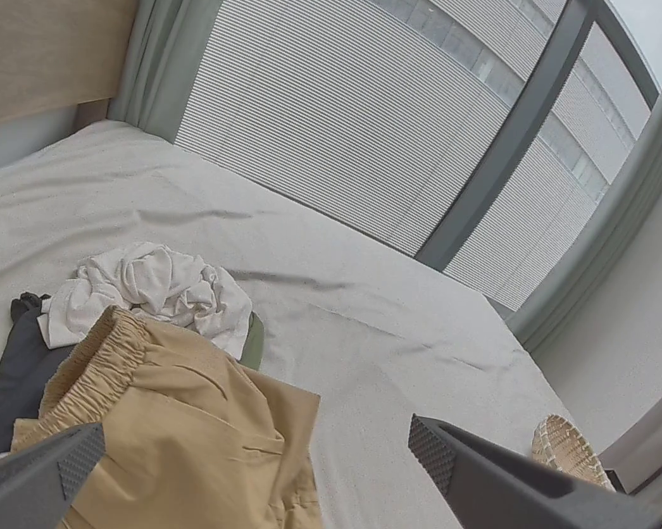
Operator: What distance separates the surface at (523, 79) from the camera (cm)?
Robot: 139.7
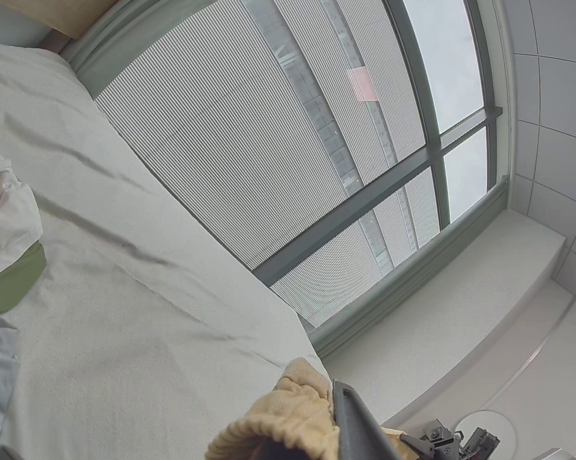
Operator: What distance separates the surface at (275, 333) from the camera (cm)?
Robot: 97.4
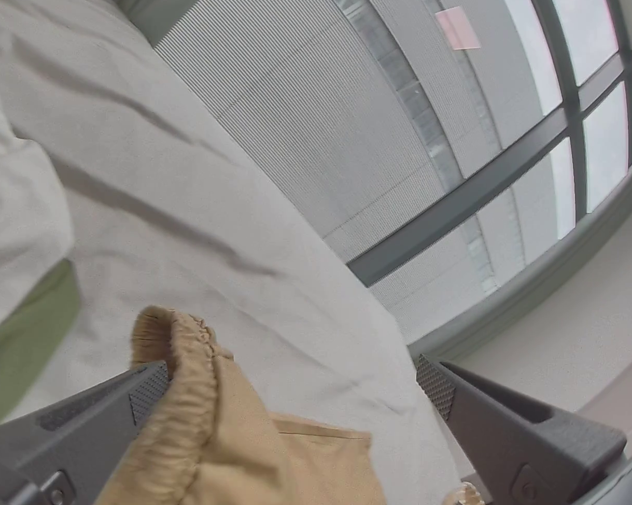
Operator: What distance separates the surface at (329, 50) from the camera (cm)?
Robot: 84.4
